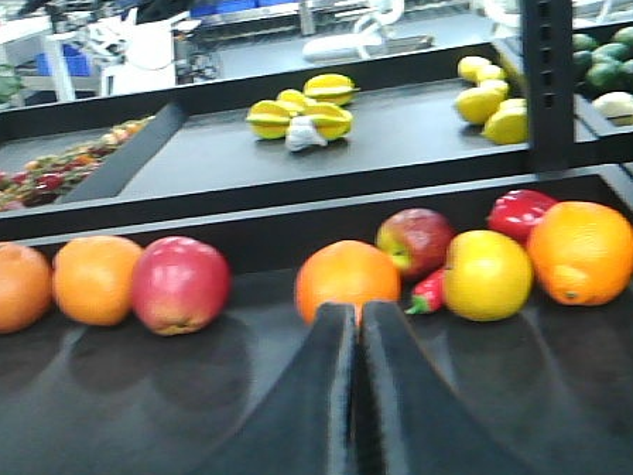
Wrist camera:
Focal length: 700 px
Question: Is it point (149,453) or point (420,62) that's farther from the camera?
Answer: Point (420,62)

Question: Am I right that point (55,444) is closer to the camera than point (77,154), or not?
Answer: Yes

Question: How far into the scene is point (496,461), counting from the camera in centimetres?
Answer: 7.3 cm

